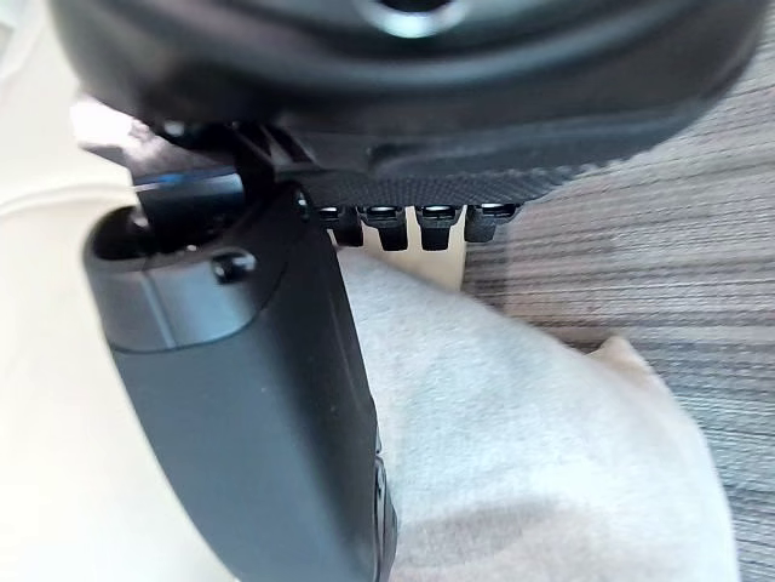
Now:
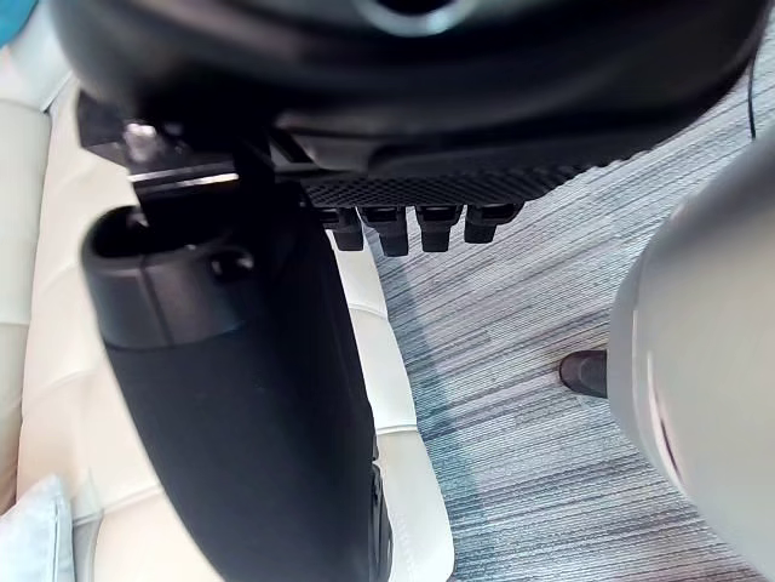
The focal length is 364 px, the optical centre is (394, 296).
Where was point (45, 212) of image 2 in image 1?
out of view
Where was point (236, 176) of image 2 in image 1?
on the gripper
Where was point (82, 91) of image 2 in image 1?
on the gripper
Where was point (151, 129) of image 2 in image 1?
moved
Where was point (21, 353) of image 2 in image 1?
out of view
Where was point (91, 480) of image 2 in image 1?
out of view
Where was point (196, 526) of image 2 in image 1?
on the gripper
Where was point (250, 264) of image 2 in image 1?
on the gripper
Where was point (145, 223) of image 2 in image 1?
on the gripper
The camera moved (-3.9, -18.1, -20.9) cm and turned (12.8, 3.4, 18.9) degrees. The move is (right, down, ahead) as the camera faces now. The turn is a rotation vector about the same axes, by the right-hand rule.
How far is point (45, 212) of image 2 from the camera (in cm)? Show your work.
Match in image 1: out of view, so can't triangulate
Depth by eye ≈ 81.7 cm
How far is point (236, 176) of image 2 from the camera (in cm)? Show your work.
Match in image 1: it moves with the camera, so can't triangulate
Depth by eye ≈ 5.0 cm
